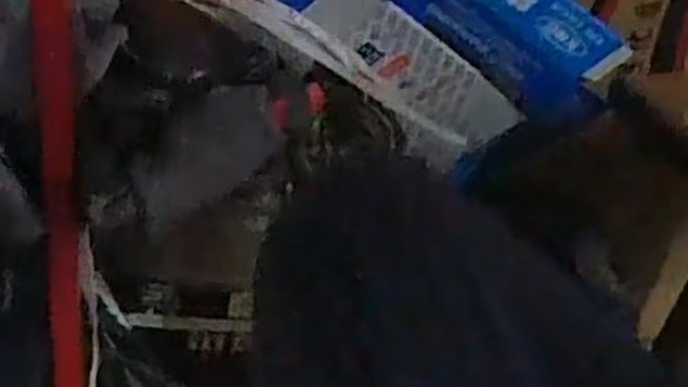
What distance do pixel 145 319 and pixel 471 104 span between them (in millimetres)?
342

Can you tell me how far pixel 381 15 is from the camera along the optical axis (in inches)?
29.33

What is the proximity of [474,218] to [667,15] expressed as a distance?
0.228 metres

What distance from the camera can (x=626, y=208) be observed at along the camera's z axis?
80.7 cm

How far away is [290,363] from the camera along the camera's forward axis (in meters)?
0.762

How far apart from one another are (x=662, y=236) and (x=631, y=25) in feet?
0.625

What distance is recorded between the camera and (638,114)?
787mm

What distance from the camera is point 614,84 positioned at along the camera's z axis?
30.48 inches

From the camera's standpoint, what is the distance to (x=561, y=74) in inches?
30.29

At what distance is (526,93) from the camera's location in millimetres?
780

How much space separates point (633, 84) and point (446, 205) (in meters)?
0.185

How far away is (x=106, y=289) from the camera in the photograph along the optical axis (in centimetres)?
67.0

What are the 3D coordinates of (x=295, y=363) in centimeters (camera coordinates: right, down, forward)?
(-4.5, 14.7, 76.3)

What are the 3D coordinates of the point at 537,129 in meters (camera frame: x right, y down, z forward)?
(0.166, -0.057, 0.795)

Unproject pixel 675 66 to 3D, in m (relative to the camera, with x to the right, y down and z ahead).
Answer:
(0.269, -0.106, 0.763)

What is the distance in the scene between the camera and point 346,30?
75.2 centimetres

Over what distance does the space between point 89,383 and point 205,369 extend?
0.116 meters

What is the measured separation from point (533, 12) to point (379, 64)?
0.133 m

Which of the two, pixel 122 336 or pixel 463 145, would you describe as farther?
pixel 463 145

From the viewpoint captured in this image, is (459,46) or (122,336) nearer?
(122,336)
